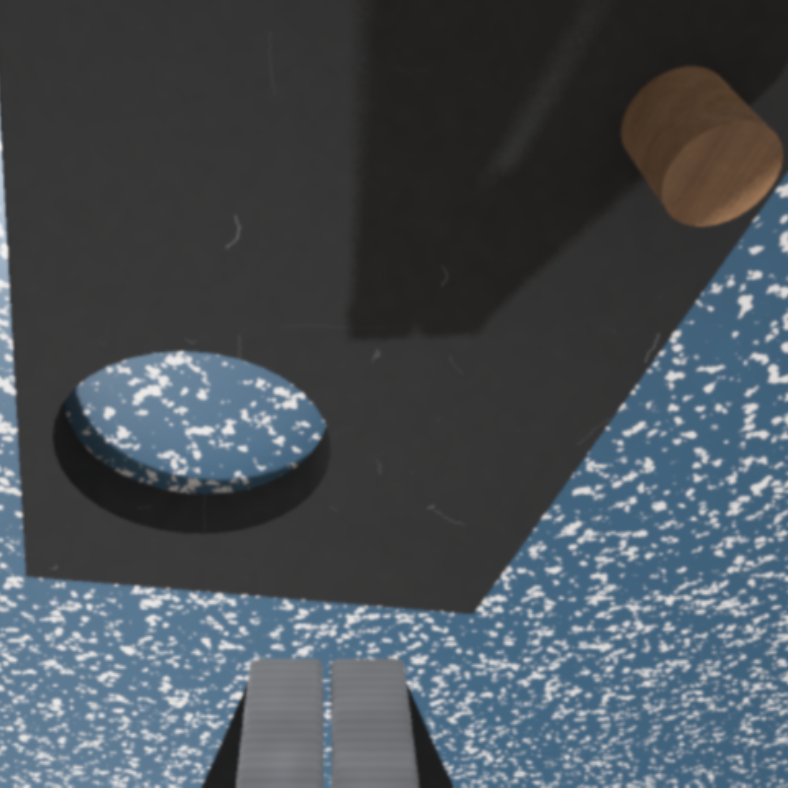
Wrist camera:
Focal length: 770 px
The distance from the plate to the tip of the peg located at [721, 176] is 1.3 centimeters.
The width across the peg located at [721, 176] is 1.2 centimeters.
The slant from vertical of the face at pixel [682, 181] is 90 deg.
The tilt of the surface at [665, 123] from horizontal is 90 deg.
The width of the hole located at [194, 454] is 4.4 centimeters.
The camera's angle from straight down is 45 deg.
